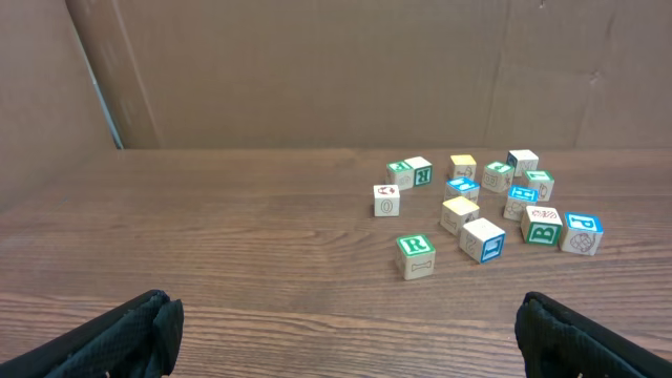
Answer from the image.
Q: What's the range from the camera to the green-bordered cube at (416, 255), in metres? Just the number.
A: 0.320
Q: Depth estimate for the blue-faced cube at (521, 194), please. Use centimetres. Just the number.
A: 39.7
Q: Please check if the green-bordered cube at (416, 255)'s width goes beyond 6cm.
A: No.
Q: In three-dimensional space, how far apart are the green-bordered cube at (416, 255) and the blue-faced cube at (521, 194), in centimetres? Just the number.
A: 17.1
